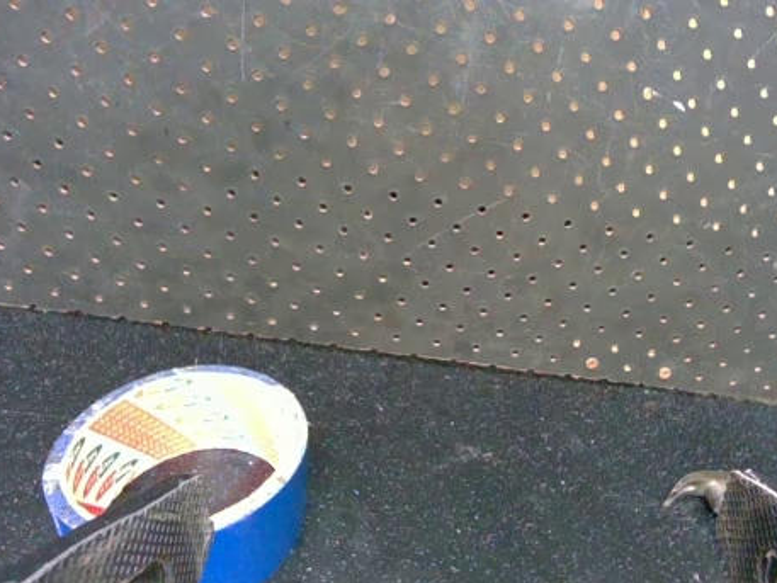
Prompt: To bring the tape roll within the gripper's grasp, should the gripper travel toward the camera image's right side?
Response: no

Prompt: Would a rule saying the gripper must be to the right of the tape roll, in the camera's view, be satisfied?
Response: yes

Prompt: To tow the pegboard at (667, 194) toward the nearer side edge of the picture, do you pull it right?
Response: yes

